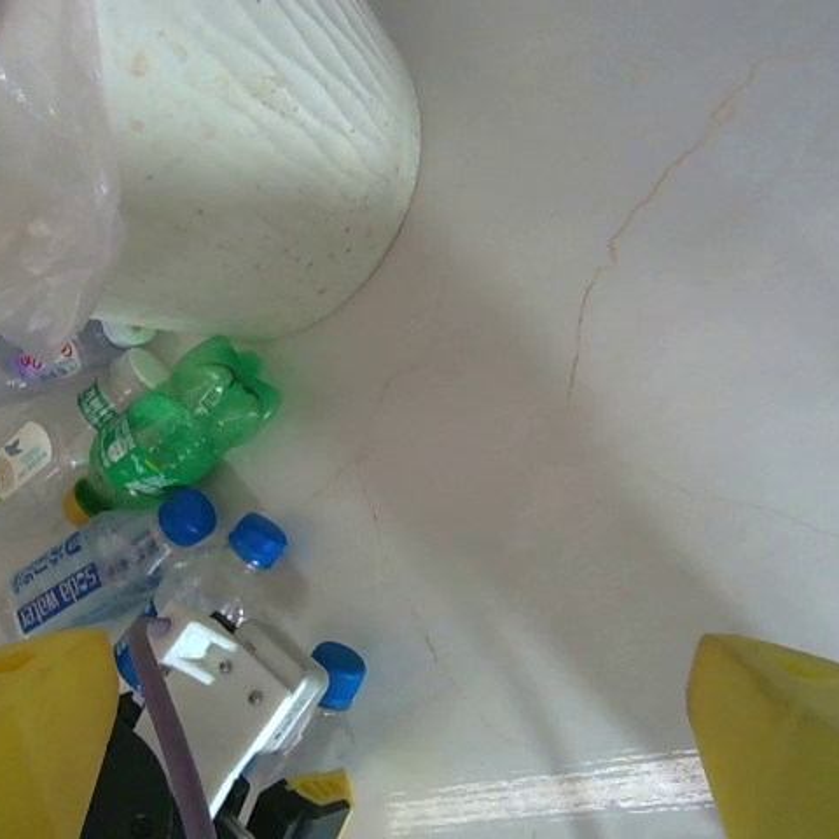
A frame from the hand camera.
Prompt: Gripper's leading side when heading for the green bottle seen at (170, 437), camera view: right or left?
A: left
B: right
Response: A: left

Prompt: Which direction, right or left as seen in the image, should the blue cap seen at (345, 665) be nudged to get it closer to the green bottle seen at (170, 437)?
A: left
B: right
Response: A: left

